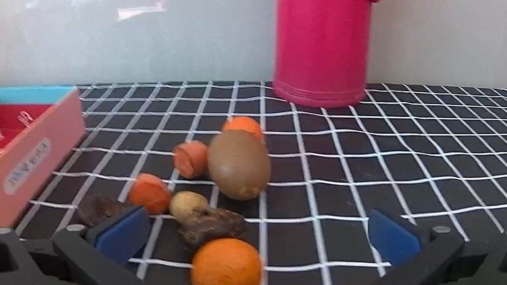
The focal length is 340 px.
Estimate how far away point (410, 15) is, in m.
0.493
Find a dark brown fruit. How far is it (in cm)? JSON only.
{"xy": [208, 222], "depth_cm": 19.2}
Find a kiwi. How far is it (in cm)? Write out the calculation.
Position in the image: (238, 161)
Endpoints: (238, 130), (238, 200)
Span in the image = 200 - 130 = 70 px
True span ≈ 5.6 cm
Distance from the camera = focal length · true span / span in the image = 340 · 5.6 / 70 = 27.2 cm
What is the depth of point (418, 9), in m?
0.488
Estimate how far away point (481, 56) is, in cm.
51.5
